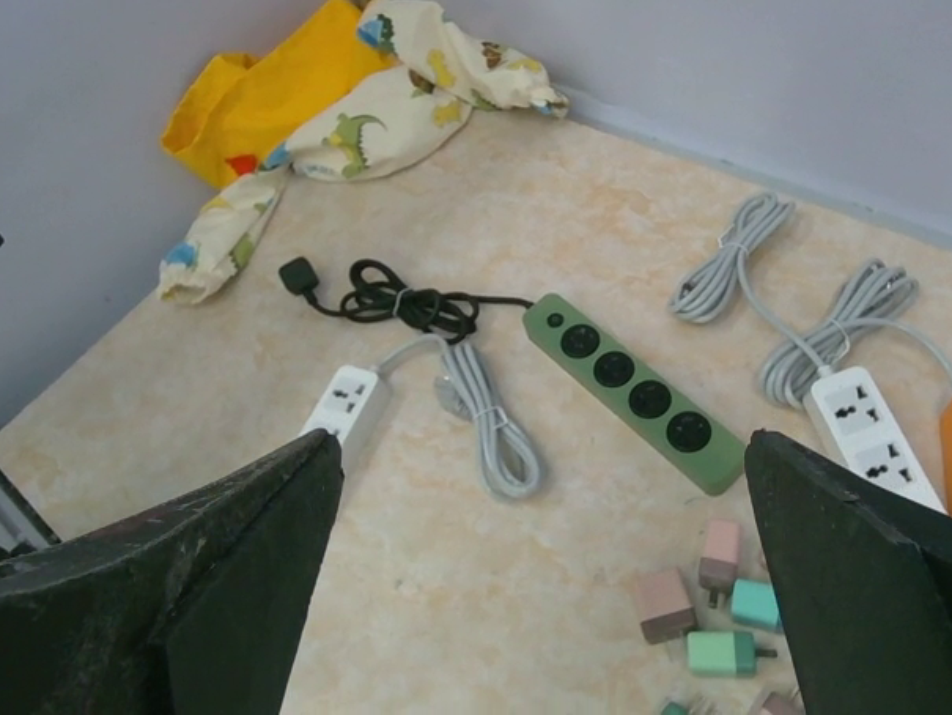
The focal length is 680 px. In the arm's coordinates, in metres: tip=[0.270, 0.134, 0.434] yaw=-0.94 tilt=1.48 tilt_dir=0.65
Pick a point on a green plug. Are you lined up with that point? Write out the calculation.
Green plug: at (721, 652)
Where the gripper would land if lowered straight down: (654, 697)
Error right in the picture ≈ 0.049 m
Error up in the picture ≈ 0.021 m
Picture right, in the arm's axes = (cos(yaw), sin(yaw)) = (cos(-0.94), sin(-0.94)) = (0.590, -0.808)
Picture up, in the arm's axes = (-sin(yaw), cos(yaw)) = (0.808, 0.590)
Move = error right · picture right + error up · picture up = 0.049 · (0.590, -0.808) + 0.021 · (0.808, 0.590) = (0.046, -0.027) m
Goal = tip + move = (0.270, 0.134) + (0.046, -0.027) = (0.316, 0.107) m
Distance to move = √(0.046² + (-0.027)²) = 0.053 m
Lined up (within 0.02 m)? 0.053 ≥ 0.02, so no
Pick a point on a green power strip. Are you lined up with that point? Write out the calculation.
Green power strip: at (680, 430)
Where the gripper would land if lowered straight down: (654, 697)
Error right in the picture ≈ 0.037 m
Error up in the picture ≈ 0.196 m
Picture right, in the arm's axes = (cos(yaw), sin(yaw)) = (cos(-0.94), sin(-0.94)) = (0.590, -0.808)
Picture up, in the arm's axes = (-sin(yaw), cos(yaw)) = (0.808, 0.590)
Move = error right · picture right + error up · picture up = 0.037 · (0.590, -0.808) + 0.196 · (0.808, 0.590) = (0.180, 0.086) m
Goal = tip + move = (0.270, 0.134) + (0.180, 0.086) = (0.450, 0.220) m
Distance to move = √(0.180² + 0.086²) = 0.199 m
Lined up (within 0.02 m)? 0.199 ≥ 0.02, so no
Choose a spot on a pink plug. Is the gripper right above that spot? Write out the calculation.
Pink plug: at (716, 572)
Where the gripper would land if lowered straight down: (654, 697)
Error right in the picture ≈ 0.053 m
Error up in the picture ≈ 0.075 m
Picture right, in the arm's axes = (cos(yaw), sin(yaw)) = (cos(-0.94), sin(-0.94)) = (0.590, -0.808)
Picture up, in the arm's axes = (-sin(yaw), cos(yaw)) = (0.808, 0.590)
Move = error right · picture right + error up · picture up = 0.053 · (0.590, -0.808) + 0.075 · (0.808, 0.590) = (0.092, 0.001) m
Goal = tip + move = (0.270, 0.134) + (0.092, 0.001) = (0.362, 0.135) m
Distance to move = √(0.092² + 0.001²) = 0.092 m
Lined up (within 0.02 m)? 0.092 ≥ 0.02, so no
